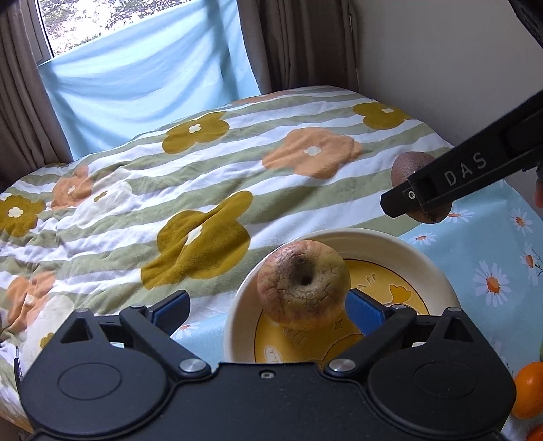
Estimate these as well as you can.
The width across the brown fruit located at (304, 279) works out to 0.069m.
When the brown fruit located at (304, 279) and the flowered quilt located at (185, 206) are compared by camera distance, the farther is the flowered quilt.
